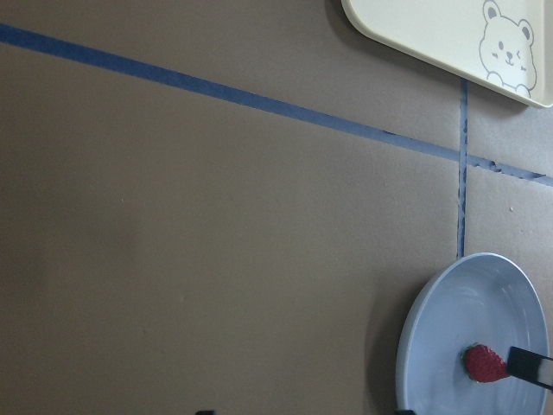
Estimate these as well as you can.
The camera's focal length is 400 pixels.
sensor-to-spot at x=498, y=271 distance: 371 mm
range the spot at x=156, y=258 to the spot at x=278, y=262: 83 mm
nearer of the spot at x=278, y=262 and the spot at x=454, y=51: the spot at x=278, y=262
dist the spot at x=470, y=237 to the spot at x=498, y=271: 39 mm
